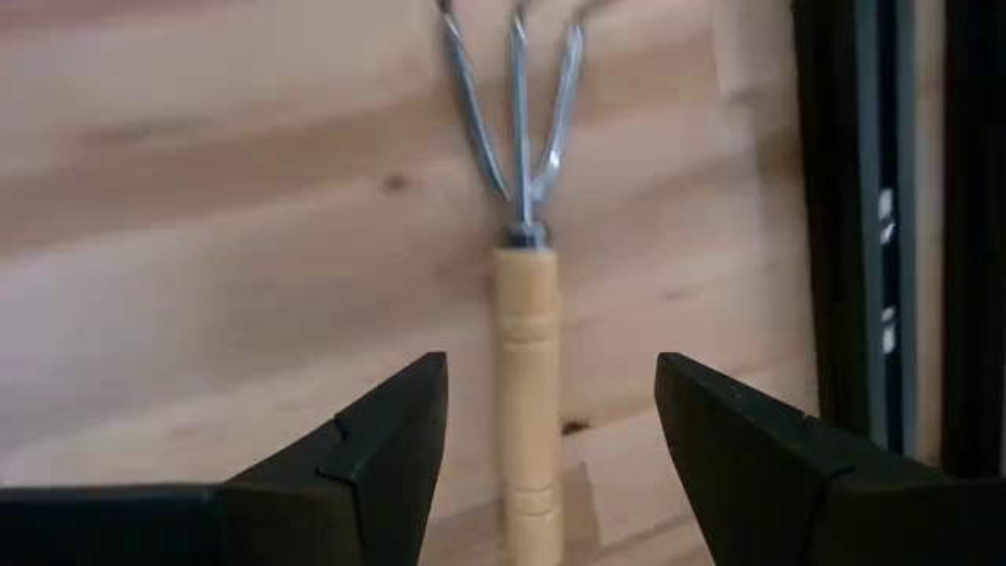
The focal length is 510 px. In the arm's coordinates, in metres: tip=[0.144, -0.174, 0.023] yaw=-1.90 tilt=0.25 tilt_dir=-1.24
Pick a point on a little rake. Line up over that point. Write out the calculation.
Little rake: pixel (522, 236)
Where the gripper would land: (524, 323)
Gap right in the picture: about -0.001 m
Gap up in the picture: about 0.024 m
Picture right, in the arm's axes = (cos(yaw), sin(yaw)) = (cos(-1.90), sin(-1.90)) = (-0.323, -0.946)
Picture up, in the arm's axes = (-sin(yaw), cos(yaw)) = (0.946, -0.323)
Move = gap right * picture right + gap up * picture up = -0.001 * (-0.323, -0.946) + 0.024 * (0.946, -0.323) = (0.023, -0.007) m
Target = tip + move = (0.144, -0.174) + (0.023, -0.007) = (0.167, -0.181) m
Distance to move = sqrt(0.023^2 + (-0.007)^2) = 0.024 m
Lined up to begin with (within 0.02 m)? 0.024 >= 0.02, so no
